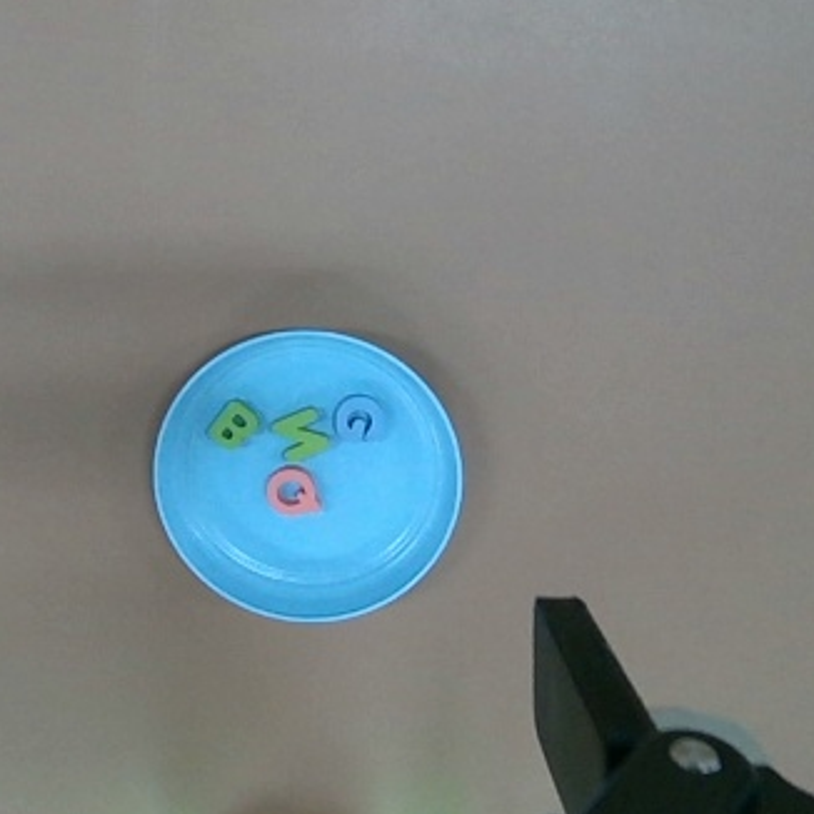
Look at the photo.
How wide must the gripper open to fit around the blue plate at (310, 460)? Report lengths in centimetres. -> That'd be about 19.7 centimetres.
